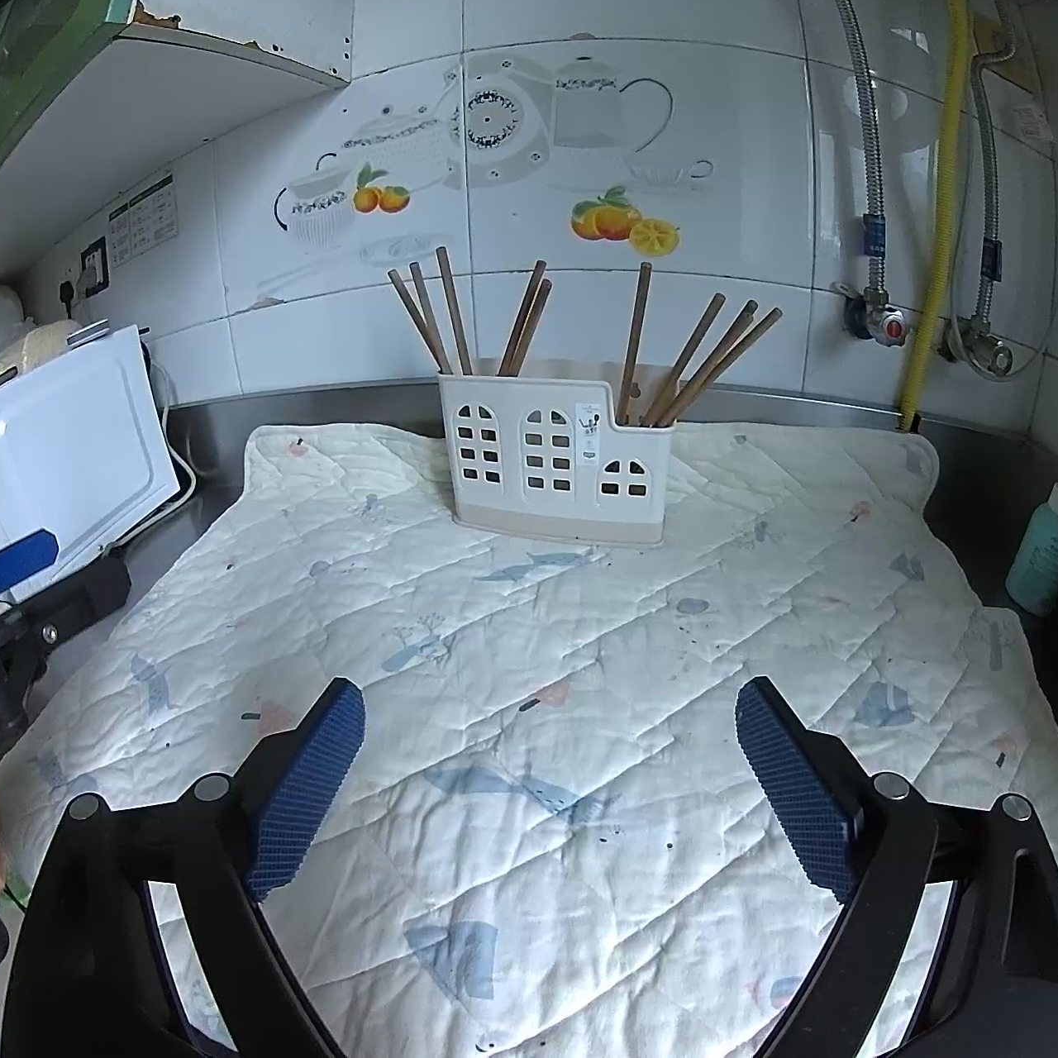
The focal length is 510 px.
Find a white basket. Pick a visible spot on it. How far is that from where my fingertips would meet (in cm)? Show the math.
Where the fingertips would meet: pixel (551, 686), depth ≈ 12.9 cm
White basket: pixel (540, 459), depth ≈ 40.6 cm
Ahead = object depth - fingertip depth = 40.6 - 12.9 = 27.7 cm
Right of the fingertips ≈ -0.6 cm
Down from the fingertips ≈ -10.6 cm
Straight-line distance = √(ahead² + right² + down²) = √(27.7² + (-0.6)² + (-10.6)²) = 29.7 cm
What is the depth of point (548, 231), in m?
0.412
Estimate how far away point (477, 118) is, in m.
0.353
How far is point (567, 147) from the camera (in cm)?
36.2
